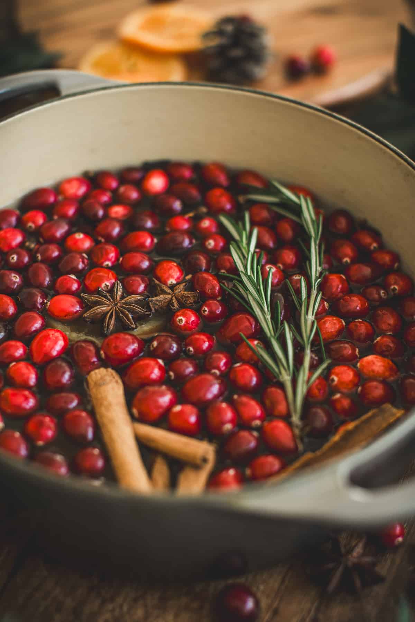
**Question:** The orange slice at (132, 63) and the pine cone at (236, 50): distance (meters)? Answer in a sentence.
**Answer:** The real-world distance between the orange slice at (132, 63) and the pine cone at (236, 50) is approximately 0.073 metres.

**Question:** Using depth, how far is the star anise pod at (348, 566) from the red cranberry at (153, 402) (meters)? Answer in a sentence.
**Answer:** Measured in 3D, the distance from the star anise pod at (348, 566) to the red cranberry at (153, 402) is 0.097 metres.

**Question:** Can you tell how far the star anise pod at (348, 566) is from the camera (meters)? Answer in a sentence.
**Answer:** The star anise pod at (348, 566) is at a depth of 0.328 metres.

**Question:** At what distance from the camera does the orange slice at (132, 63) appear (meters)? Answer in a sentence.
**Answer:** Relative to the camera, the orange slice at (132, 63) sits at a depth of 0.579 metres.

